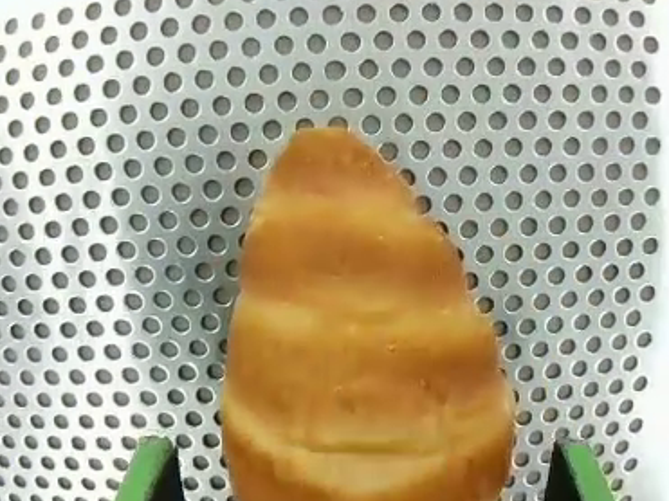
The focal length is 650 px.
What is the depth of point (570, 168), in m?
0.17
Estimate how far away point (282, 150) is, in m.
0.16
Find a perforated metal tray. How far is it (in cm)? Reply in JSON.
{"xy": [42, 109], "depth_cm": 15.5}
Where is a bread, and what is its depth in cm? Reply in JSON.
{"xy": [366, 406], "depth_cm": 12.7}
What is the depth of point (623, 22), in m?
0.16
